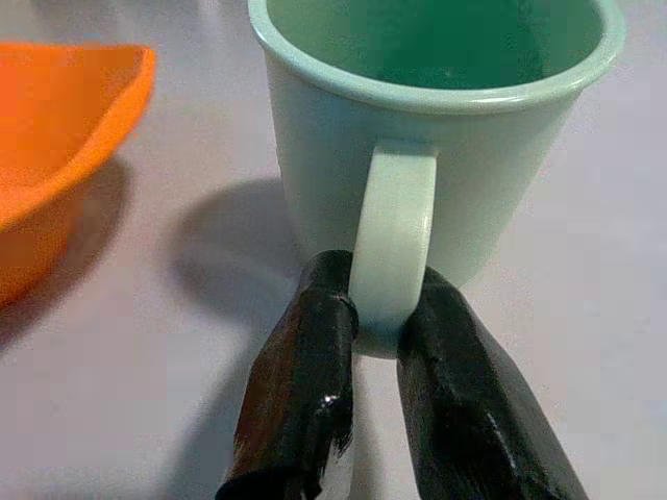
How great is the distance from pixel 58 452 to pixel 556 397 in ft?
0.466

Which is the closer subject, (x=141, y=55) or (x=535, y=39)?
(x=535, y=39)

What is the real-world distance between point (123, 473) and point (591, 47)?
158mm

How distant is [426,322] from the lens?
0.226ft

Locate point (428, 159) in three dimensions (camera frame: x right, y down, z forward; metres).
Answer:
(0.018, -0.016, 0.081)

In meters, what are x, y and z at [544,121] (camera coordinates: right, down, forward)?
(0.045, -0.026, 0.089)

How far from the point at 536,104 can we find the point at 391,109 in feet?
0.095

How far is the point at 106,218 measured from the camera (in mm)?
193

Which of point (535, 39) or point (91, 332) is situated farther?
point (91, 332)

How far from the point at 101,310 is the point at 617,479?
0.167m

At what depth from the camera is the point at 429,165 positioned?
0.264 feet

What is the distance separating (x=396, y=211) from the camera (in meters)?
0.075

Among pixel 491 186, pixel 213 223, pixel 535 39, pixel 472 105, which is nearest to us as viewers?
pixel 472 105

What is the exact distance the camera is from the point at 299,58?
0.085 m

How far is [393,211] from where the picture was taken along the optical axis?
0.245 ft

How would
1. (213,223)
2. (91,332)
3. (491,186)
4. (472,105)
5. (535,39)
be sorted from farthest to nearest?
(213,223)
(91,332)
(535,39)
(491,186)
(472,105)

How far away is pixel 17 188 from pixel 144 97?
0.085 metres

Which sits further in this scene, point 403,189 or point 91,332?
point 91,332

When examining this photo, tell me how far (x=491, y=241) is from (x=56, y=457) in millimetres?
142

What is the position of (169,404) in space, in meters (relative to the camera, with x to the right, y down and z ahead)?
(-0.049, 0.048, 0.126)

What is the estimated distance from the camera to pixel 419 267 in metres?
0.073

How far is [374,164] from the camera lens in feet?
0.264

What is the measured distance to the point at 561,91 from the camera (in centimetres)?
8.2
